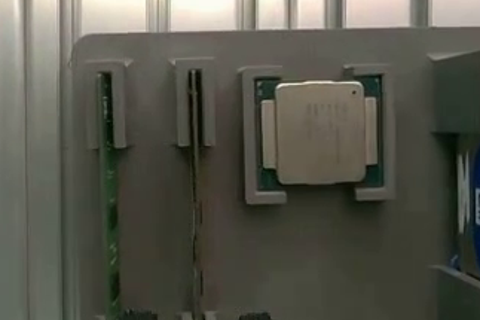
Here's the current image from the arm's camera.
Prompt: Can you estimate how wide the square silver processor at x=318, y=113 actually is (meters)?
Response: approximately 0.039 m

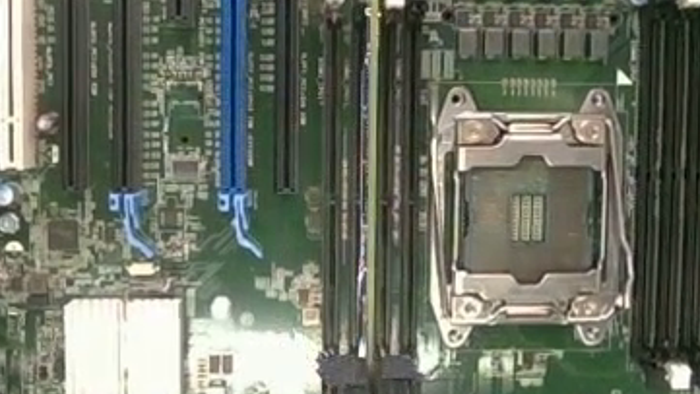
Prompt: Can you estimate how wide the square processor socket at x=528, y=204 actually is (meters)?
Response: approximately 0.077 m

